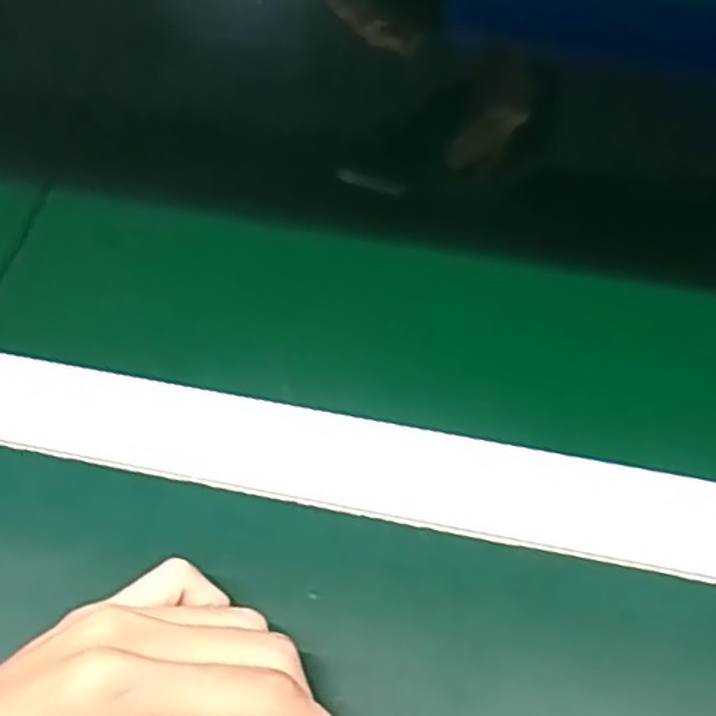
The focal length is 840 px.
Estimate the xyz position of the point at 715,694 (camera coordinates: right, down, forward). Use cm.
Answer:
(12.5, 11.8, 26.8)

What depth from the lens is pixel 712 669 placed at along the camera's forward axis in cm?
27.2

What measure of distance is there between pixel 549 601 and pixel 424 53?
0.919 metres

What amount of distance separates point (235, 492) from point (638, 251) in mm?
813

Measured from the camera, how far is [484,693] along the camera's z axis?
27.3cm

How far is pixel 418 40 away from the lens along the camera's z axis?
1.091 meters

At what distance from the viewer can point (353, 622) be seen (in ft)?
0.962

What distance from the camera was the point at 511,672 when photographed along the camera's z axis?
0.908ft

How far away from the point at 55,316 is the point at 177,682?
245 millimetres

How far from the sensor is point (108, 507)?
331 mm

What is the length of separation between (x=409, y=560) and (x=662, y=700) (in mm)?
102

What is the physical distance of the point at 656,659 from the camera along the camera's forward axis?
275mm

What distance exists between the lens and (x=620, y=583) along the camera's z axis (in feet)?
0.957

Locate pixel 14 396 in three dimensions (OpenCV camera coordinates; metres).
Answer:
(-0.137, 0.019, 0.352)

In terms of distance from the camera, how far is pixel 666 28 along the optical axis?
91.0 centimetres

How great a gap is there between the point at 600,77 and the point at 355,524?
30.43 inches

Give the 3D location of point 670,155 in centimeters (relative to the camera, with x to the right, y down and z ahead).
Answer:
(35.9, -22.2, 96.7)
